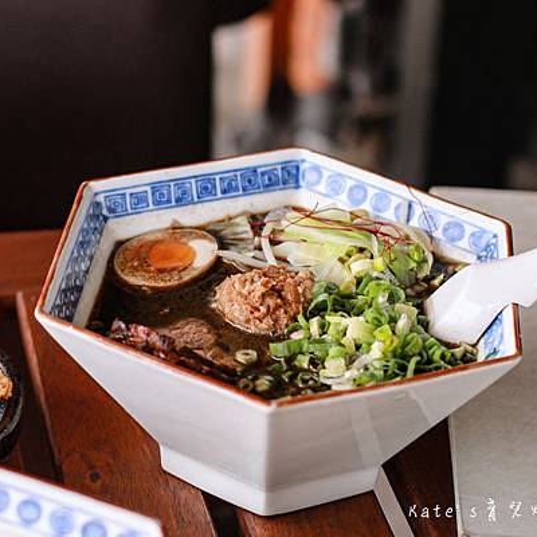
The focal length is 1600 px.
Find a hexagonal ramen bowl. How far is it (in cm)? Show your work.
Location: (222, 411)
Edge pixels: (53, 262), (467, 399)
Size in the image = sqrt((467 - 53)^2 + (399 - 262)^2) = 436 px
Physical size: about 18.4 cm
Depth = focal length * physical size / size in the image = 1600 * 18.4 / 436 = 67.5 cm
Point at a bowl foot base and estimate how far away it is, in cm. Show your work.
Location: (267, 497)
Edge pixels: (163, 467), (369, 489)
Size in the image = sqrt((369 - 163)^2 + (489 - 467)^2) = 207 px
Physical size: about 8.9 cm
Depth = focal length * physical size / size in the image = 1600 * 8.9 / 207 = 68.8 cm
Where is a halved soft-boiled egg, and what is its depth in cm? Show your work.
Location: (165, 258)
Edge pixels: (114, 269), (216, 247)
Size in the image = sqrt((216 - 114)^2 + (269 - 247)^2) = 104 px
Physical size: about 4.9 cm
Depth = focal length * physical size / size in the image = 1600 * 4.9 / 104 = 75.4 cm
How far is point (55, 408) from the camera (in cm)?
73.7
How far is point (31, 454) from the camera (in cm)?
73.7
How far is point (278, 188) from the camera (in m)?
0.791
